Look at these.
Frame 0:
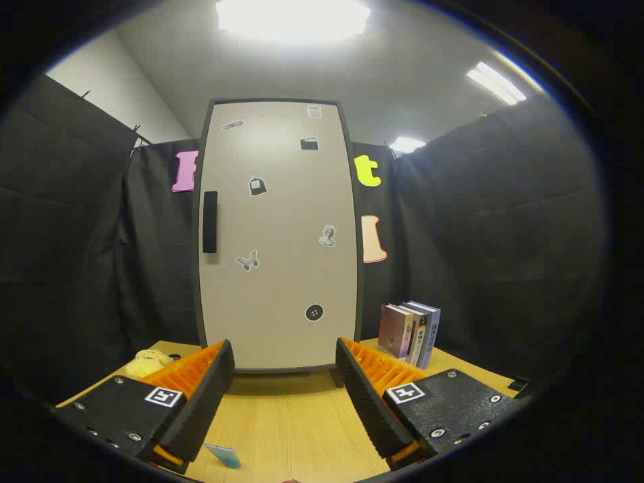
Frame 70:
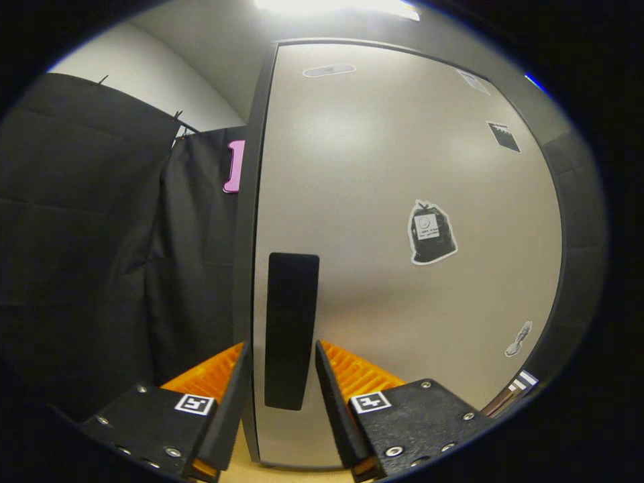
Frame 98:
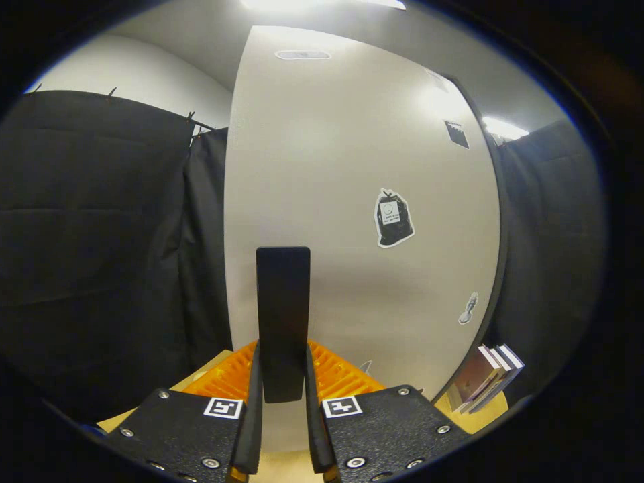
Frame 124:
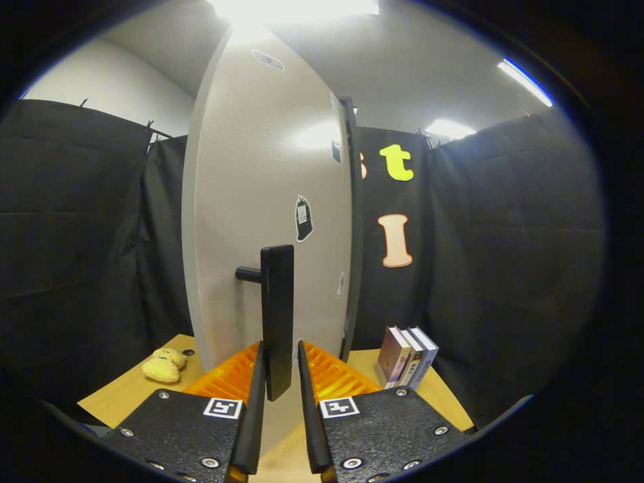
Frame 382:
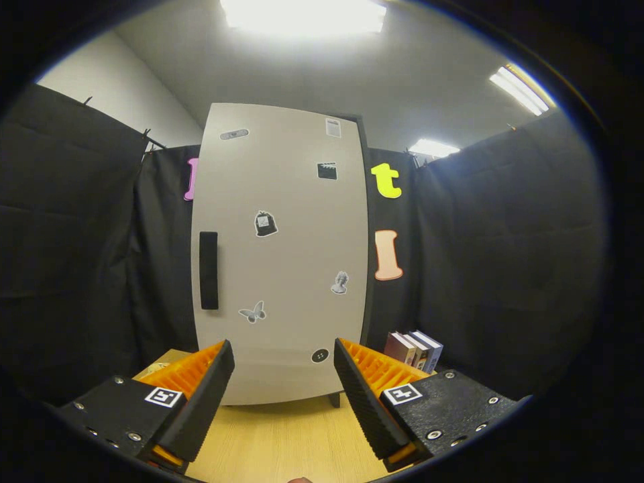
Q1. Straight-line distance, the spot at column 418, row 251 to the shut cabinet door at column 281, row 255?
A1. 105.8 cm.

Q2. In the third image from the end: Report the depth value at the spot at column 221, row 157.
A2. 106.8 cm.

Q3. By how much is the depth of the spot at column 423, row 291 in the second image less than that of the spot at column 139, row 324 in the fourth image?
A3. 65.5 cm.

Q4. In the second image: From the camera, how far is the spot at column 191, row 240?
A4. 82.0 cm.

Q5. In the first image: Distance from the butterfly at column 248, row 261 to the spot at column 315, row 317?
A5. 20.1 cm.

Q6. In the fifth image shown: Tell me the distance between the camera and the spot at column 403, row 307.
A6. 113.2 cm.

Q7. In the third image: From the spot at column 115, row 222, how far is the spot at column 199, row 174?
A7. 57.7 cm.

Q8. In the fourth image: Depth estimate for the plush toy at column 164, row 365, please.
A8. 46.6 cm.

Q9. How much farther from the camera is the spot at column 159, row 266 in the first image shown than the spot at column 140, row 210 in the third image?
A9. 15.6 cm.

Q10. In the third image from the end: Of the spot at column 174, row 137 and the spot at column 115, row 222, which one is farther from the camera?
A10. The spot at column 174, row 137.

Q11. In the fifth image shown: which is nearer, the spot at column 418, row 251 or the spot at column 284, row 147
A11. The spot at column 284, row 147.

